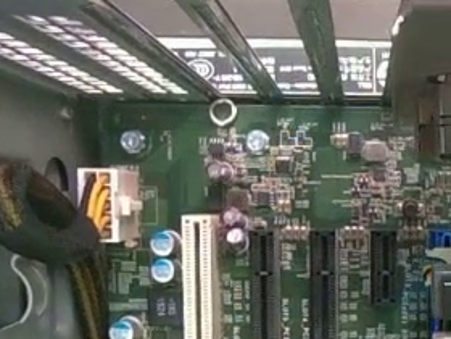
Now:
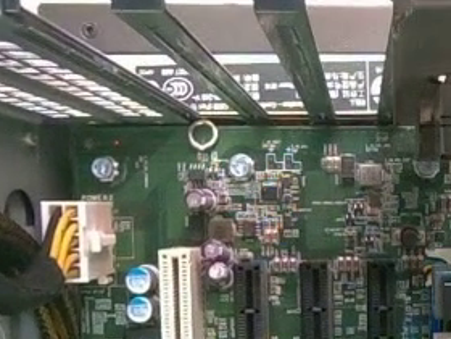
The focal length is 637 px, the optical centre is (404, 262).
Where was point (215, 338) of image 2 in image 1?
[230, 299]
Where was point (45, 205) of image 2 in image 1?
[81, 172]
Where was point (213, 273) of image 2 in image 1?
[230, 238]
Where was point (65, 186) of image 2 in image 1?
[93, 157]
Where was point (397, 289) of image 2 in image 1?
[398, 257]
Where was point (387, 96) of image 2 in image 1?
[390, 83]
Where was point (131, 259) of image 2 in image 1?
[154, 224]
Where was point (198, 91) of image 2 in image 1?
[219, 72]
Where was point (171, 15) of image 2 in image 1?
out of view
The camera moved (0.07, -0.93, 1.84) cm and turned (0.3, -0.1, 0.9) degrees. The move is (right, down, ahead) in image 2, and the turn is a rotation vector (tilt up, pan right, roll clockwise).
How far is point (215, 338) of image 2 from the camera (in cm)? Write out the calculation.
Same point in image 1: (230, 299)
Lens distortion: small
With the camera's turn undone = (230, 299) rotated by (-0.3, 0.1, -0.9) degrees = (232, 305)
Parallax in y = 305 - 338 = -33 px
Pixels from centre = 305 - 262 = 43 px
Depth = (focal length * move down - pixels from centre * move ahead) / parallax = (637 * (-0.93) - 43 * 1.84) / (-33) = (-592.41 - 79.12) / (-33) = -671.53 / (-33) = 20.3 cm
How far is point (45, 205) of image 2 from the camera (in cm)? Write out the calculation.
Same point in image 1: (81, 172)
Lens distortion: small
With the camera's turn undone = (81, 172) rotated by (-0.3, 0.1, -0.9) degrees = (81, 181)
Parallax in x = 81 - 45 = 36 px
Pixels from centre = 81 - 404 = -323 px
Depth = (focal length * move right - pixels from centre * move ahead) / parallax = (637 * 0.07 - (-323) * 1.84) / 36 = (44.59 - (-594.32)) / 36 = 638.91 / 36 = 17.7 cm
